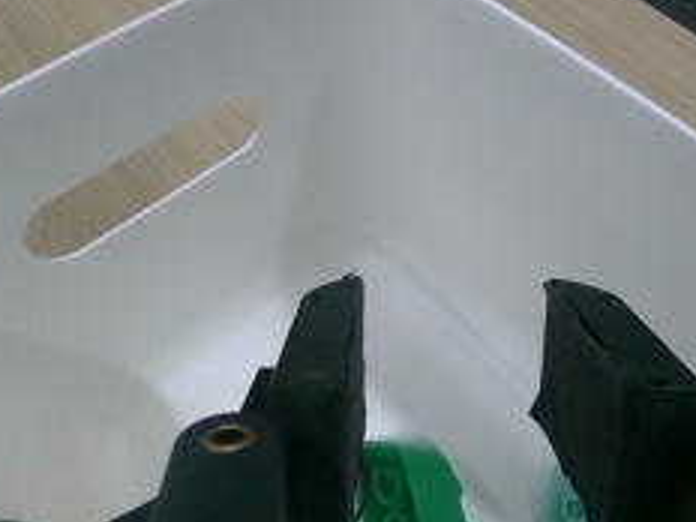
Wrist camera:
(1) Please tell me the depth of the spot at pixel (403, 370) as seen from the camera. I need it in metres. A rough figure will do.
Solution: Approximately 0.27 metres.
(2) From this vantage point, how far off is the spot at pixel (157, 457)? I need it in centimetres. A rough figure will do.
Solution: Approximately 26 centimetres.
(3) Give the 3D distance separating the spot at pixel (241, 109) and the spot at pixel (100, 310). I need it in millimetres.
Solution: Approximately 167 millimetres.
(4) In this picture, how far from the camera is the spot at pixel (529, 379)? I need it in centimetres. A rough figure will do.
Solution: Approximately 26 centimetres.
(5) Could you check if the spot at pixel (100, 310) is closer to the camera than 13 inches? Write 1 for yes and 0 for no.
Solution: 1
